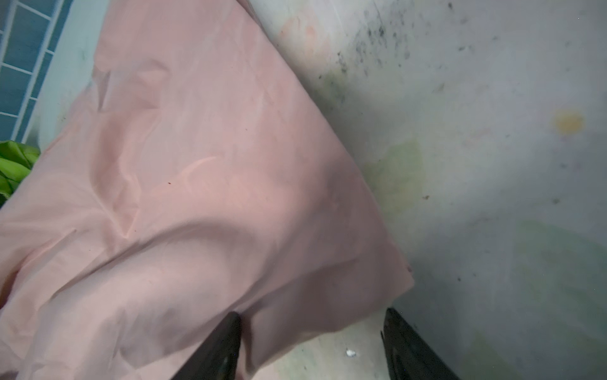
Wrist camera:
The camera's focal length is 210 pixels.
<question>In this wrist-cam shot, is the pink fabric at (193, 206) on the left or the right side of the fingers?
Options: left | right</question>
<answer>left</answer>
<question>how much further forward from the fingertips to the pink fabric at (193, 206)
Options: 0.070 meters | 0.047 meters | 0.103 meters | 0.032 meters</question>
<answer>0.070 meters</answer>
